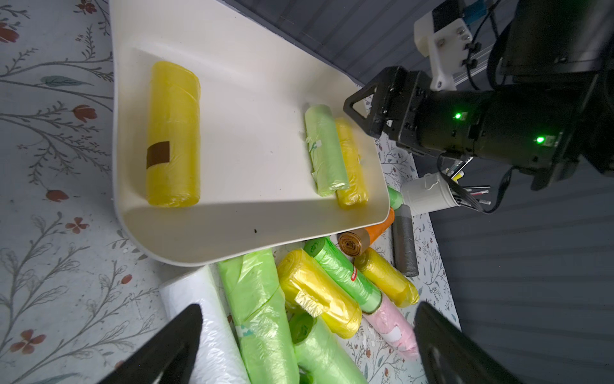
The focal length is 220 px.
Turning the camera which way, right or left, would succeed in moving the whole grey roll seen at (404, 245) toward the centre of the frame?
Right.
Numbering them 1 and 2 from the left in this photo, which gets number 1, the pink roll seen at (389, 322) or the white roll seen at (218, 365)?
The white roll.
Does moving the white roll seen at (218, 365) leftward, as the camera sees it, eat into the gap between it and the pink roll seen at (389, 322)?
No.
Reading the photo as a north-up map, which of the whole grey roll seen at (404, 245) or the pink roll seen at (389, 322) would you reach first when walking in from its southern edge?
The pink roll.
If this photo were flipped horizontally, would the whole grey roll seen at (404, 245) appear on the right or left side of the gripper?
Left.
